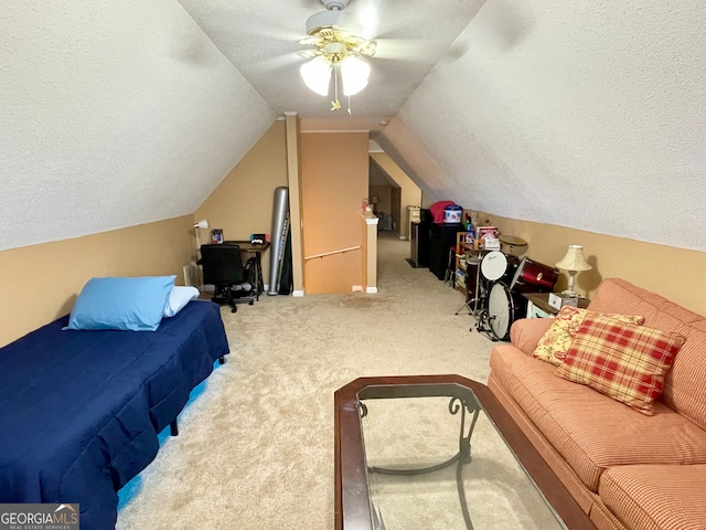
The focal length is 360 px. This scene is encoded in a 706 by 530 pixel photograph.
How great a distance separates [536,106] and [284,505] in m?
2.58

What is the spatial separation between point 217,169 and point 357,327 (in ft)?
8.28

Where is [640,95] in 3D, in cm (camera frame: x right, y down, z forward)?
(124, -73, 154)

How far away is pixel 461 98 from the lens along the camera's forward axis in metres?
2.80

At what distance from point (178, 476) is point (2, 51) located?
1.99m

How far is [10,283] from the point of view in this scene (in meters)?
2.15

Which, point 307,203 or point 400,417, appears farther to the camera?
point 307,203

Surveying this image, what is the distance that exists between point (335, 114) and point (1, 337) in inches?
151

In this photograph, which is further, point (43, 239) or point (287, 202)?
point (287, 202)

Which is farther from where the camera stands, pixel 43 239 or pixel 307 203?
pixel 307 203

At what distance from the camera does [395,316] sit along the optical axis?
402 cm

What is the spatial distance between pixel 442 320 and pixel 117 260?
10.6 ft

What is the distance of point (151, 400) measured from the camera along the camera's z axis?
186cm

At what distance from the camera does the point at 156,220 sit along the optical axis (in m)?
3.83

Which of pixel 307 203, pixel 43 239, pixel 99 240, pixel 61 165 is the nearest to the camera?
pixel 61 165

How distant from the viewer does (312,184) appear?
5.59 meters

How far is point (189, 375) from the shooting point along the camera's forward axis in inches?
88.4

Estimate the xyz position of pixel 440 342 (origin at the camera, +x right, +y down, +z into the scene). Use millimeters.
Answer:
(825, 731, 3346)

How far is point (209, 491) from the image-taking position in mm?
1752

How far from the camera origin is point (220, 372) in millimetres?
2840

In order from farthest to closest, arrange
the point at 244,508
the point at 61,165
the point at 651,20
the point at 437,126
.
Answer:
1. the point at 437,126
2. the point at 61,165
3. the point at 244,508
4. the point at 651,20

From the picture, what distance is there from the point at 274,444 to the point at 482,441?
1.15m

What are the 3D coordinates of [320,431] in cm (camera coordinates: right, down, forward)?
(-20, 101, 217)
